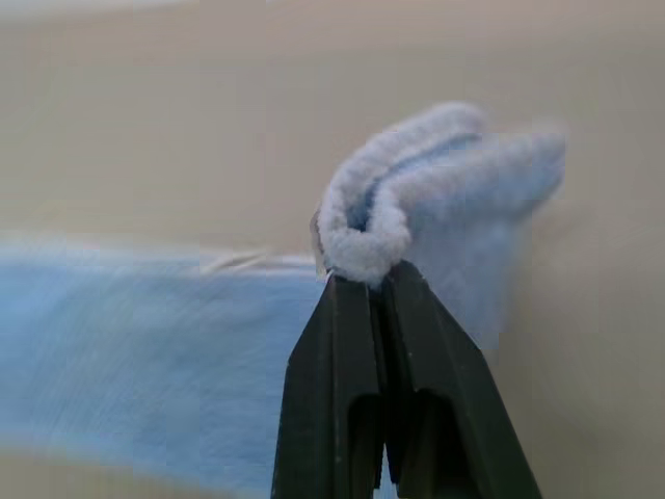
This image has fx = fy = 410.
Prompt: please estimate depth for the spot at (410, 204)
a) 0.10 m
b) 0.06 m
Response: a) 0.10 m

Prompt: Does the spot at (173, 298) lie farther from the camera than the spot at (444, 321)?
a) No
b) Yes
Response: b) Yes

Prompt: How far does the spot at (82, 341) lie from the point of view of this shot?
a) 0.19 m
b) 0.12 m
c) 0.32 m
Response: a) 0.19 m

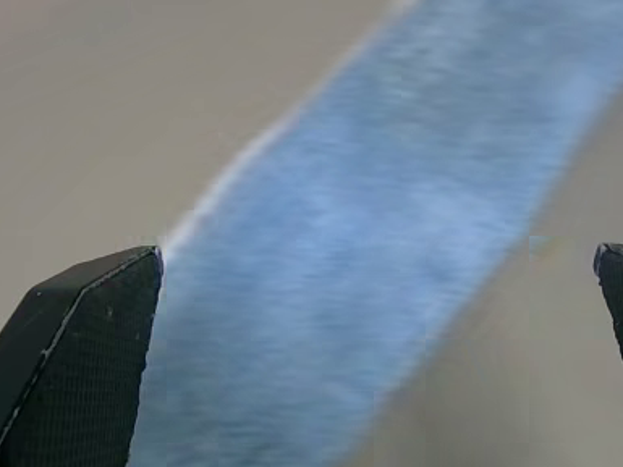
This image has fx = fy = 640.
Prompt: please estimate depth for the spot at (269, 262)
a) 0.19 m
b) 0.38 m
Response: a) 0.19 m

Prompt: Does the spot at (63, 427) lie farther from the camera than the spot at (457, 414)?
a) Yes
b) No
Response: b) No

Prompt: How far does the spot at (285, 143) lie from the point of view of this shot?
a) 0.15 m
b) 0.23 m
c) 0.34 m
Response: b) 0.23 m

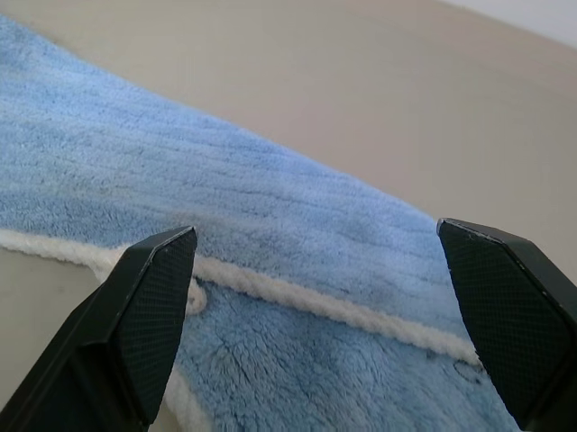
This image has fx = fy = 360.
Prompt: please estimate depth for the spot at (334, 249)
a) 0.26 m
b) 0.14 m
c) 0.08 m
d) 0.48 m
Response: b) 0.14 m

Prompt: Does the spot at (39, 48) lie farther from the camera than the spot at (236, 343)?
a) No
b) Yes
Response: b) Yes

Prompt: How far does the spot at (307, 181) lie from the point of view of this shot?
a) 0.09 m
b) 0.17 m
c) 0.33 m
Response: b) 0.17 m

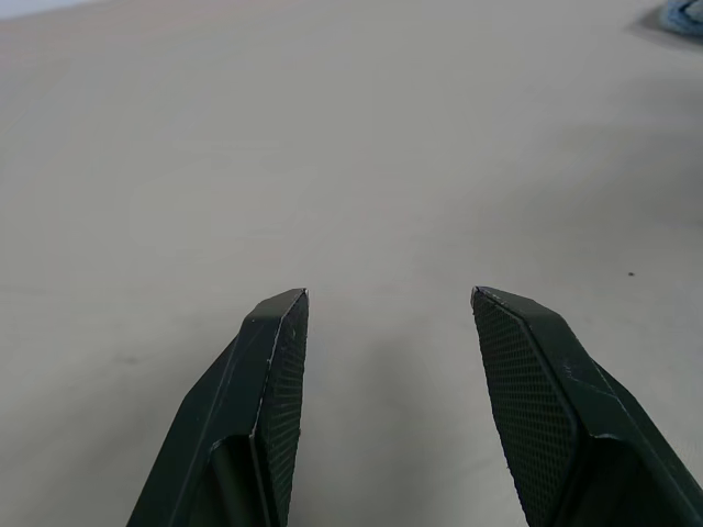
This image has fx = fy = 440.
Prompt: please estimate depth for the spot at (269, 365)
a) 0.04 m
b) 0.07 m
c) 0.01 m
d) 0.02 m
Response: b) 0.07 m

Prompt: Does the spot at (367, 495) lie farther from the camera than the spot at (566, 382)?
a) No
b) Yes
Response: b) Yes

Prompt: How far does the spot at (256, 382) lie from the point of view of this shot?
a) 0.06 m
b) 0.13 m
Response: a) 0.06 m

